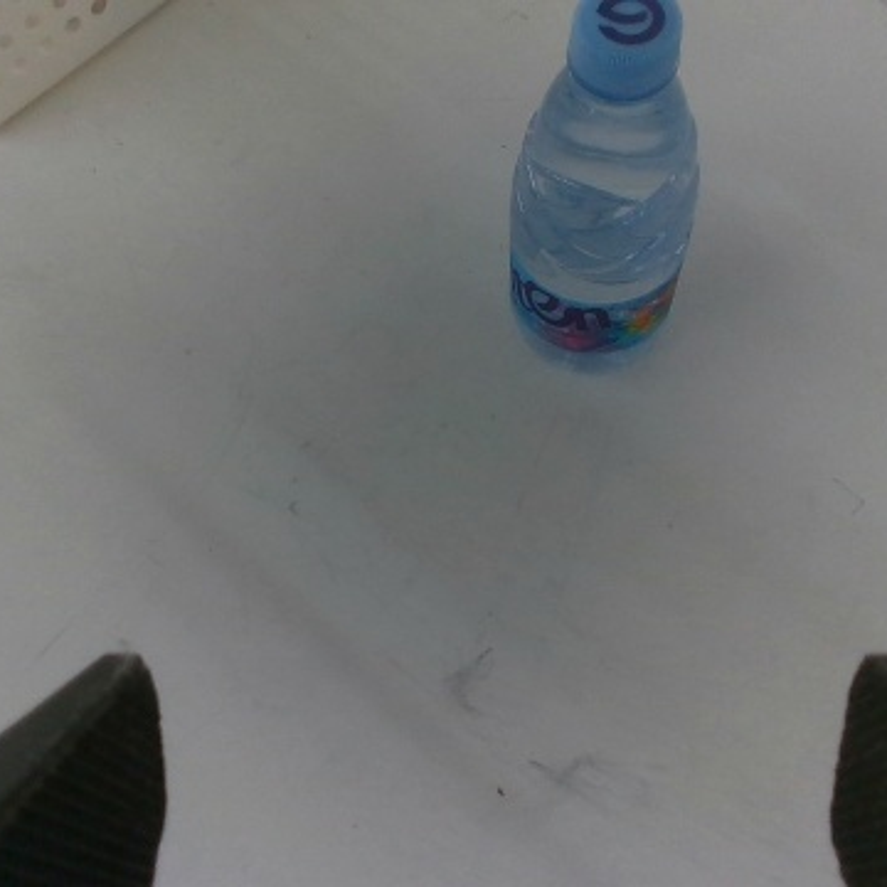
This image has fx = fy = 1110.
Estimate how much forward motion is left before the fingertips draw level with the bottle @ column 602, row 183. Roughly 0.244 m ahead of the tips.
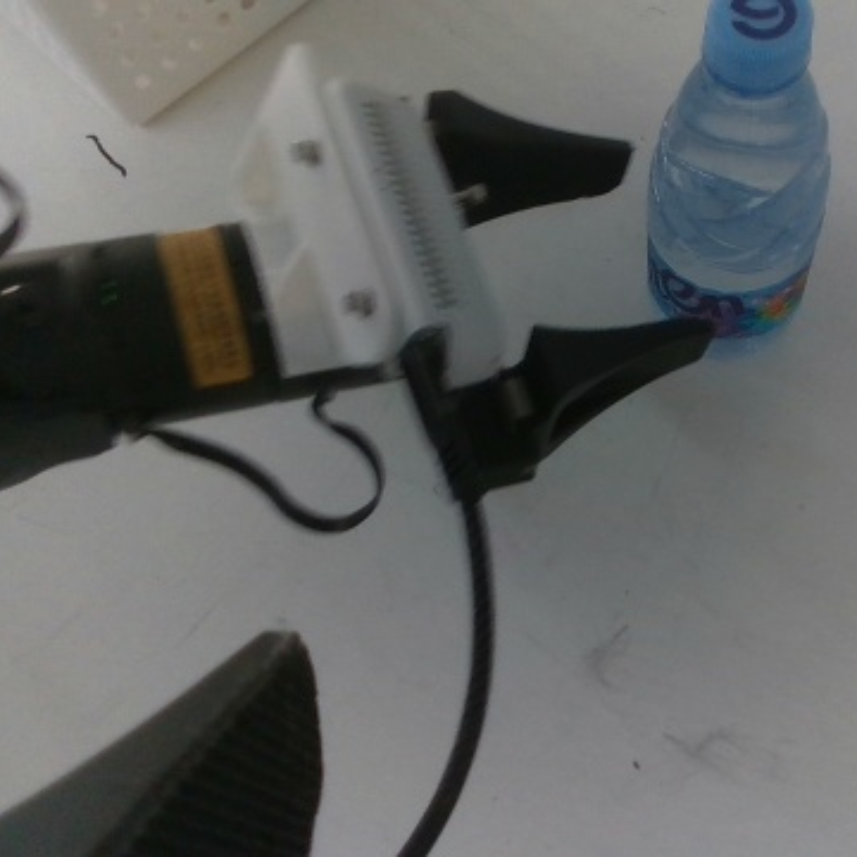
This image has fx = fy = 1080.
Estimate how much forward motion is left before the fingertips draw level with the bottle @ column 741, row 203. Roughly 0.250 m ahead of the tips.
